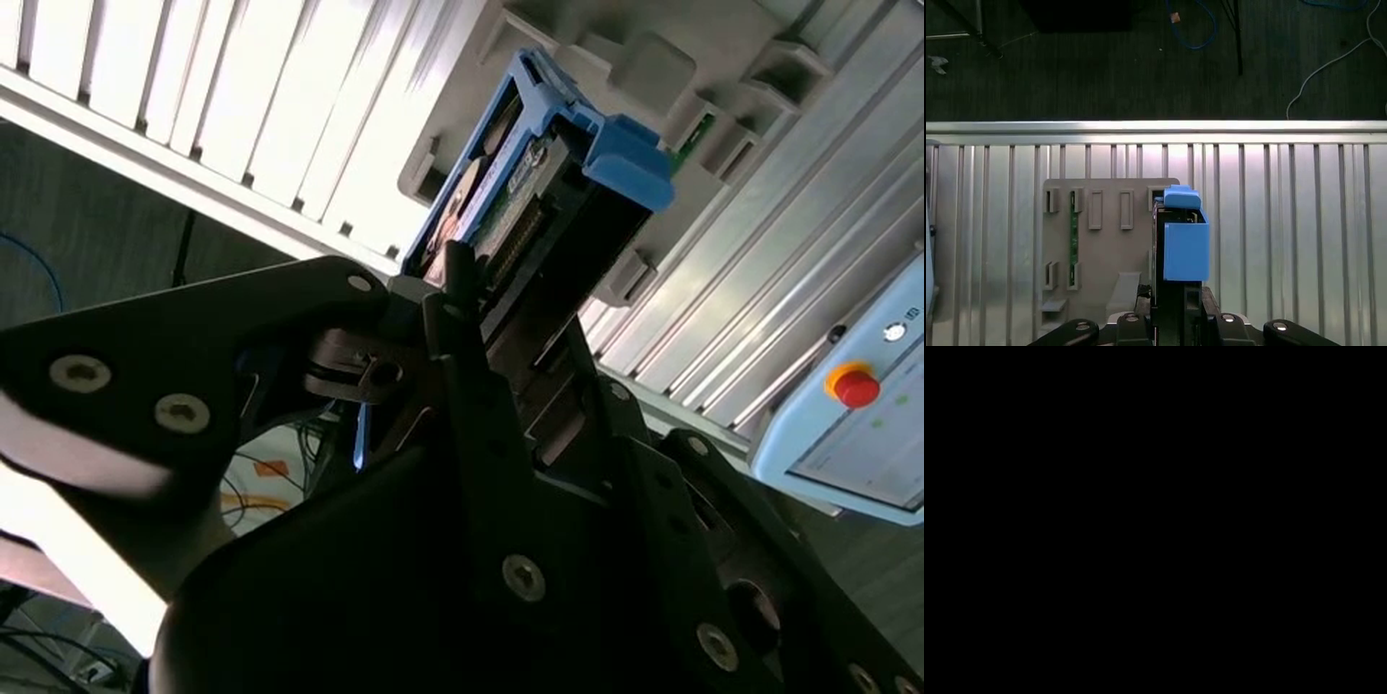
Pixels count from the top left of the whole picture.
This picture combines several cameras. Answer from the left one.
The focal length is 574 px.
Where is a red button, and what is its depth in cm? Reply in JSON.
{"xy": [855, 389], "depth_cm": 44.1}
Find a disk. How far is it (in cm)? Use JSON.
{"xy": [538, 182], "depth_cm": 13.6}
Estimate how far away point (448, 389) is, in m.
0.092
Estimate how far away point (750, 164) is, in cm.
40.8
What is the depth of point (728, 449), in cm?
55.3
